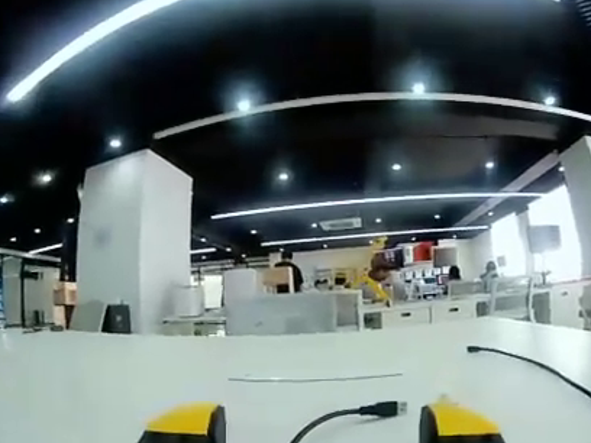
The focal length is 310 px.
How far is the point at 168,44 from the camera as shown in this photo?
2116 mm

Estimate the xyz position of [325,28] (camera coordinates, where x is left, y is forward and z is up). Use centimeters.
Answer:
(-20.4, 212.6, 158.7)

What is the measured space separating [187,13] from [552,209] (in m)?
6.69

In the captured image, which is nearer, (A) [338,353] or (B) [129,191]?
(A) [338,353]

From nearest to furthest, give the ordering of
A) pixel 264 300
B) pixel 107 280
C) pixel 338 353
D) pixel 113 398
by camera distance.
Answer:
pixel 113 398, pixel 338 353, pixel 264 300, pixel 107 280

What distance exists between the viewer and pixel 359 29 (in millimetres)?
2129

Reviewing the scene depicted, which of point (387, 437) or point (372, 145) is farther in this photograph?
point (372, 145)

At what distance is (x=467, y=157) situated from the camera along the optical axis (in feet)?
13.73

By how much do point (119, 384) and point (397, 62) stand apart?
9.776 feet

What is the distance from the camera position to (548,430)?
0.15 metres

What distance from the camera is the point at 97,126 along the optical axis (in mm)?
2948

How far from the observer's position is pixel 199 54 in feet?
7.55

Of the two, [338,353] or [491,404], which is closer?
[491,404]

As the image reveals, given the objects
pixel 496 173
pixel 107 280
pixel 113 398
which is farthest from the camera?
pixel 496 173

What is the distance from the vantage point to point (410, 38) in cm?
215.7

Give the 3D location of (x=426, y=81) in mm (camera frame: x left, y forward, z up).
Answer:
(-1280, 2676, 1461)

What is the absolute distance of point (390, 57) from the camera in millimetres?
2413

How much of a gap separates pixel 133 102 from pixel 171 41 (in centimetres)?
93.7

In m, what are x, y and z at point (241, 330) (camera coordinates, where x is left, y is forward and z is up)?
(0.225, 1.167, -0.436)

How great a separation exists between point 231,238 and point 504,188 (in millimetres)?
5525

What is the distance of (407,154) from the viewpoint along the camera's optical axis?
423.7 centimetres

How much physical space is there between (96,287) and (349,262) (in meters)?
4.18

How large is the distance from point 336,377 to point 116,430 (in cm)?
35.2
